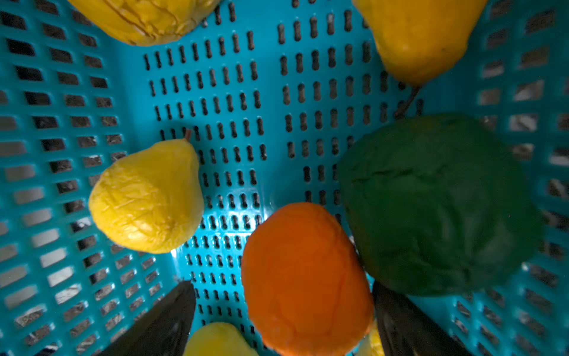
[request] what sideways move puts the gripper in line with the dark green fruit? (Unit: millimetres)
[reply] 45 right
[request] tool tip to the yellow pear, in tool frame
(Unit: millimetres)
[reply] 66 left, 35 up, 22 forward
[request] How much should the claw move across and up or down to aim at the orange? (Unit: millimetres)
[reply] 9 right, 19 up
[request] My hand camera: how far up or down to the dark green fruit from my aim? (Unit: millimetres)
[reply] 55 up
